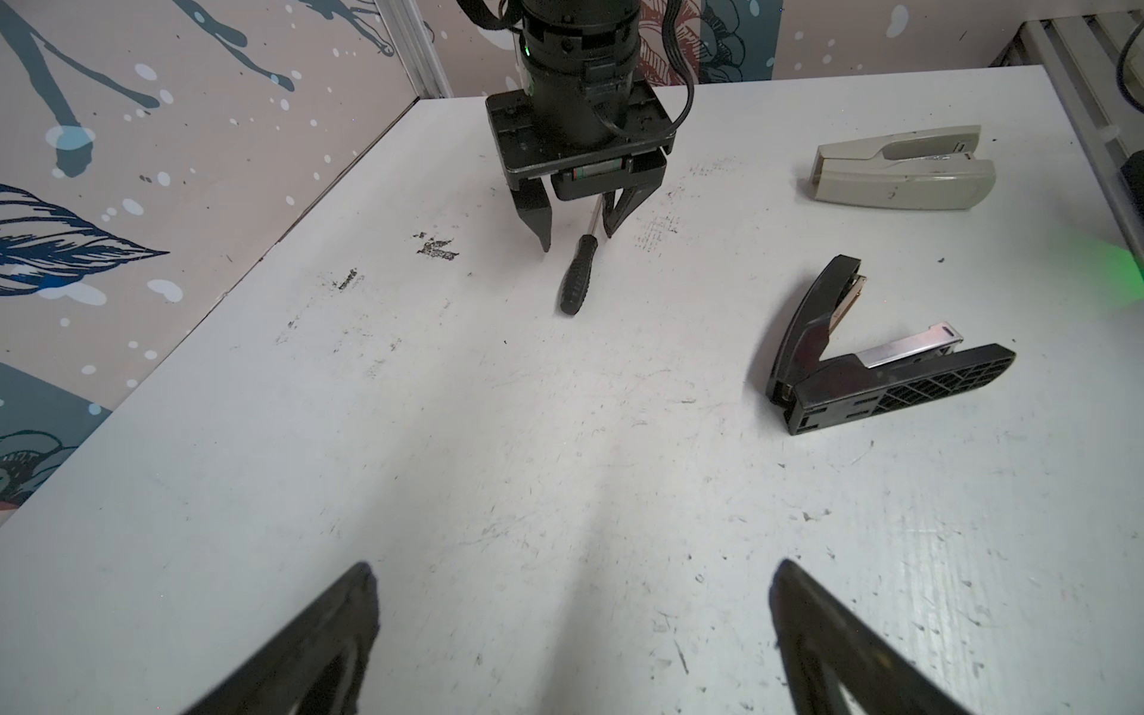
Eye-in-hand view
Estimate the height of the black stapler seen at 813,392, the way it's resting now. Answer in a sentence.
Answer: It stands 30 mm high.
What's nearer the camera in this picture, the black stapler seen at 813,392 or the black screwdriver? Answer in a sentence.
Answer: I'd say the black stapler.
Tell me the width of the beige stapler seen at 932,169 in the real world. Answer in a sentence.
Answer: I'd put it at 52 mm.
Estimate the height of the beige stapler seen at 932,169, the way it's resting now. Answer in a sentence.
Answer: It stands 29 mm high.
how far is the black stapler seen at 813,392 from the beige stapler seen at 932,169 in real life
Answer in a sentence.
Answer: It's about 197 mm.
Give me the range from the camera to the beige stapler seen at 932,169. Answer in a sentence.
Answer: I'd estimate 273 mm.
